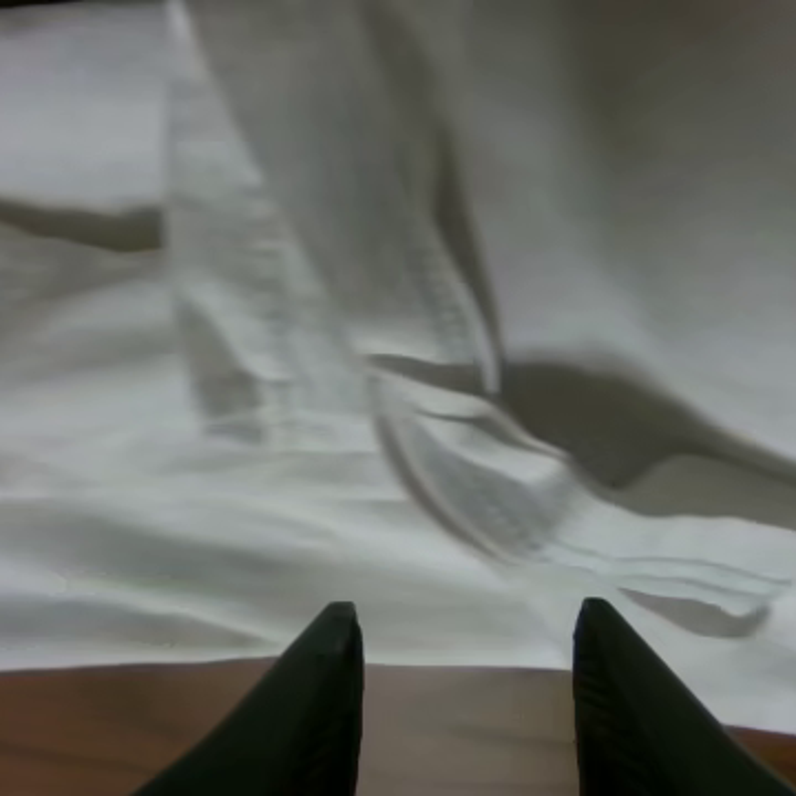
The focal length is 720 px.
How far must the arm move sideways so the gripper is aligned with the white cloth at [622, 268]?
3.1 centimeters right
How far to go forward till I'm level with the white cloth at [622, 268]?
roughly 7.2 centimeters
